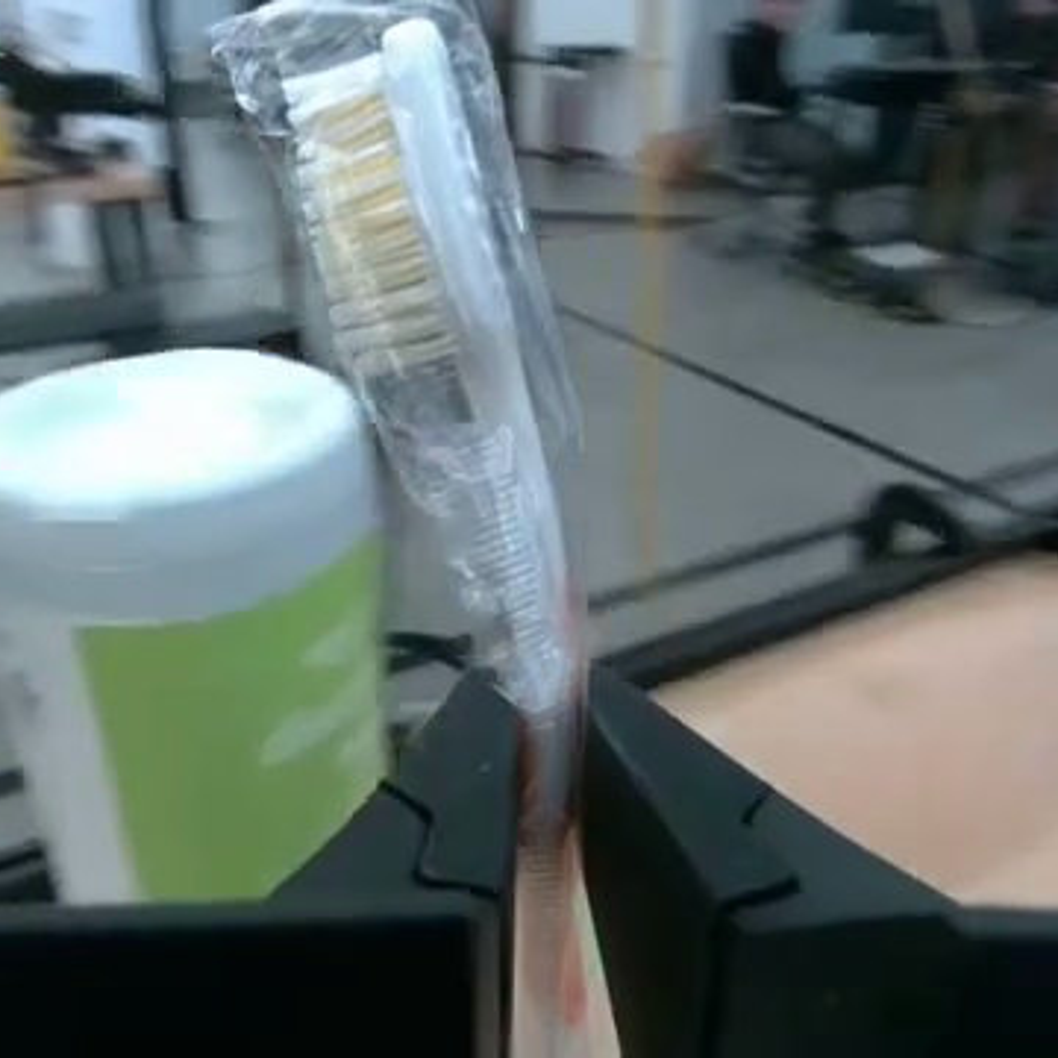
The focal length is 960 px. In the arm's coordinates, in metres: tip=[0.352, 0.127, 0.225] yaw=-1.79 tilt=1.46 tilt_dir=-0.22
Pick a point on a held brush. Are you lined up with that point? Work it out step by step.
Held brush: at (495, 354)
Where the gripper would land if lowered vertically: (542, 704)
Offset right in the image ≈ -0.008 m
Offset up in the image ≈ -0.005 m, after correcting for the viewing angle (in raw pixels, the point is above the landing spot)
Image right, in the arm's axes = (cos(yaw), sin(yaw)) = (cos(-1.79), sin(-1.79)) = (-0.217, -0.976)
Image up, in the arm's axes = (-sin(yaw), cos(yaw)) = (0.976, -0.217)
Move = offset right * image right + offset up * image up = -0.008 * (-0.217, -0.976) + (-0.005) * (0.976, -0.217) = (-0.003, 0.009) m
New position = tip + move = (0.352, 0.127) + (-0.003, 0.009) = (0.349, 0.136) m
Distance to move = sqrt((-0.003)^2 + 0.009^2) = 0.009 m
Lined up (within 0.02 m)? 0.009 < 0.02, so yes
